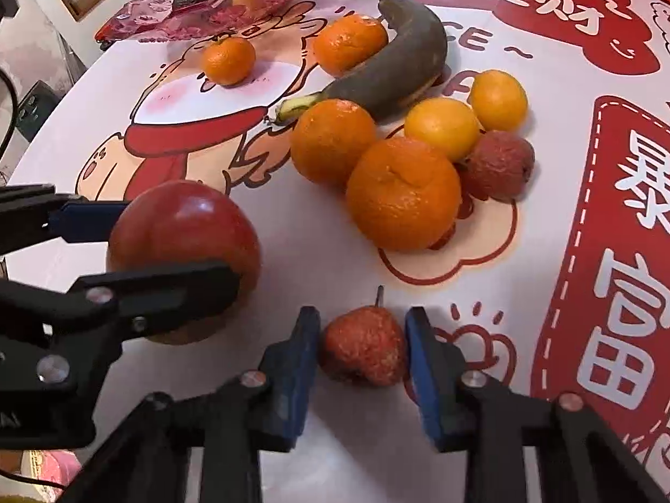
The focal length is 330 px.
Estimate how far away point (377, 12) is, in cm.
23.4
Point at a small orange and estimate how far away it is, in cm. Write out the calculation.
Location: (404, 188)
Opposite edges: (363, 154), (443, 234)
Size in the image = sqrt((443 - 363)^2 + (234 - 154)^2) = 113 px
Real size ≈ 4.3 cm
Depth = focal length * real size / size in the image = 330 * 4.3 / 113 = 12.6 cm
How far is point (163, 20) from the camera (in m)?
0.163
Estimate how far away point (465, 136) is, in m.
0.135
